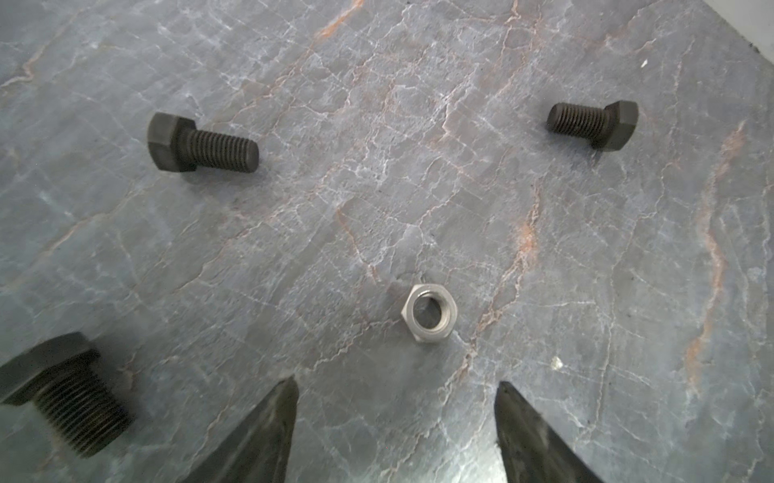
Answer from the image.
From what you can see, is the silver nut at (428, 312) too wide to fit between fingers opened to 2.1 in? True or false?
false
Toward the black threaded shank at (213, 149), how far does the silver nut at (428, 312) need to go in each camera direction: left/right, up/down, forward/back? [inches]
4.0 to the left, 2.9 up, 0.3 back
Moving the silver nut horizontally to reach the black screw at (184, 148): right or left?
left
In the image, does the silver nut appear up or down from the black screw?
down
